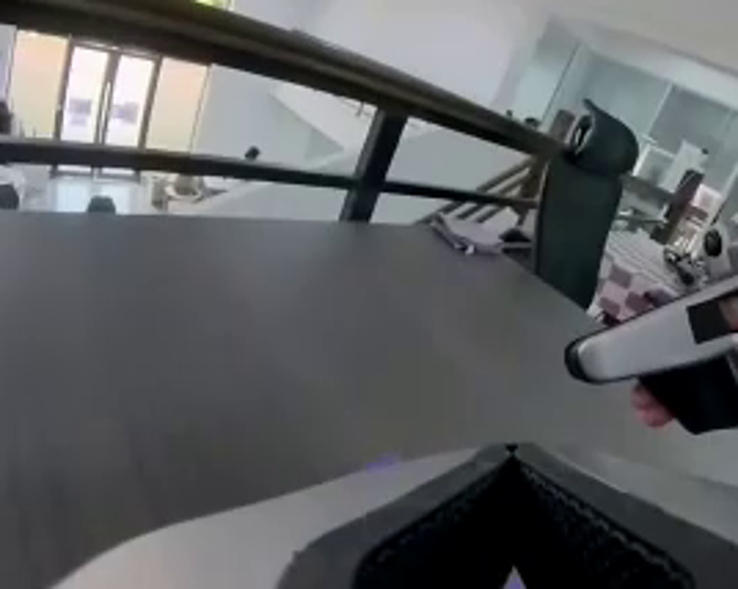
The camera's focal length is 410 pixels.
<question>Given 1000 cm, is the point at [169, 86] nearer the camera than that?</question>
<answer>yes</answer>
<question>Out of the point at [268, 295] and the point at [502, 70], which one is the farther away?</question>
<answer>the point at [502, 70]</answer>
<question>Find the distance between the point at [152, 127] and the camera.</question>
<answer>616.2 cm</answer>
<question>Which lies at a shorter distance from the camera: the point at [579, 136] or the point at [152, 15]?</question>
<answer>the point at [152, 15]</answer>
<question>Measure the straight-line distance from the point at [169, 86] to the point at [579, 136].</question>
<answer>684.6 cm</answer>
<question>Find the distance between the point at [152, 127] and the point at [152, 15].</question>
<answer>680.9 cm</answer>
